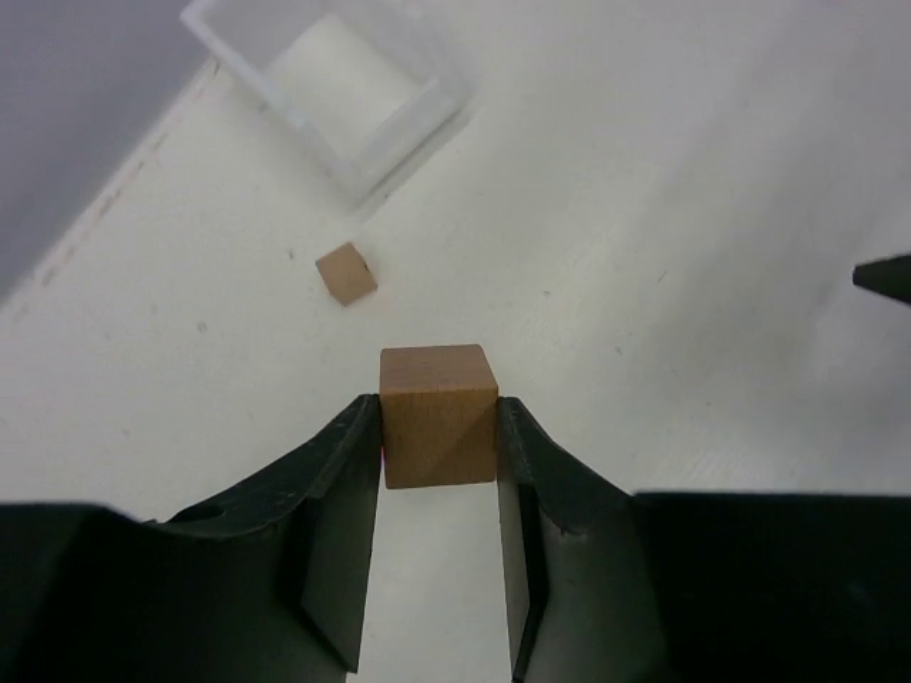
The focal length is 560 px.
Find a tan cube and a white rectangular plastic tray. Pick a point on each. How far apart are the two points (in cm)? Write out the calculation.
Tan cube: at (437, 390), depth ~ 14.3 cm
White rectangular plastic tray: at (359, 74), depth ~ 45.6 cm
Offset in the image plane ~ 24.9 cm
Depth offset = 45.6 - 14.3 = 31.3 cm
Straight-line distance = sqrt(offset in the image plane**2 + depth offset**2) = sqrt(24.9**2 + 31.3**2) = 40.0 cm
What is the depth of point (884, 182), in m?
0.401
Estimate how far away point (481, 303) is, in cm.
41.0
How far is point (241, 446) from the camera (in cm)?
40.5
